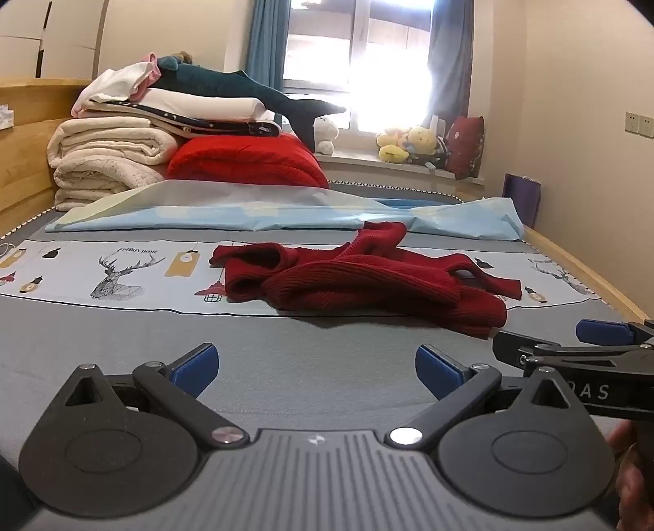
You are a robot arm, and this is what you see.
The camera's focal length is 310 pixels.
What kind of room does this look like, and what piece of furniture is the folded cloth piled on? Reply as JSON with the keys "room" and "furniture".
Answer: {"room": "bedroom", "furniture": "bed"}
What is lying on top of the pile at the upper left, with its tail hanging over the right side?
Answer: a shark or whale plush toy
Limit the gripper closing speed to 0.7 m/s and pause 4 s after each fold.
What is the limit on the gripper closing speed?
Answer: 0.7 m/s
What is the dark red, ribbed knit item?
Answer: a sweater
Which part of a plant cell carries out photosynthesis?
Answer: the chloroplast
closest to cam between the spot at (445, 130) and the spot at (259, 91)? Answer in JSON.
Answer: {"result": "spot at (259, 91)"}
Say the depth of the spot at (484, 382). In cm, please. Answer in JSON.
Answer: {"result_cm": 8.1}
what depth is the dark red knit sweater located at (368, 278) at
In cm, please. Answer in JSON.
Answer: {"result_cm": 48.2}
